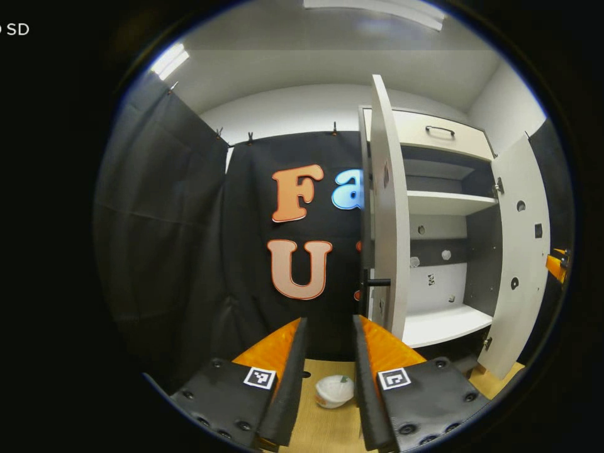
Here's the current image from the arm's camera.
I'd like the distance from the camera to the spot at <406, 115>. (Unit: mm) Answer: 271 millimeters.
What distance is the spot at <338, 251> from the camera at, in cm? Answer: 65.5 centimeters.
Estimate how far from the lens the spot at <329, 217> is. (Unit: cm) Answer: 67.6 centimeters.
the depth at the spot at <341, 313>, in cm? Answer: 63.1 centimeters.
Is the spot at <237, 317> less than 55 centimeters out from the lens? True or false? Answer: False.
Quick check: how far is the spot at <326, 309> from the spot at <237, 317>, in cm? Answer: 41.7 centimeters.
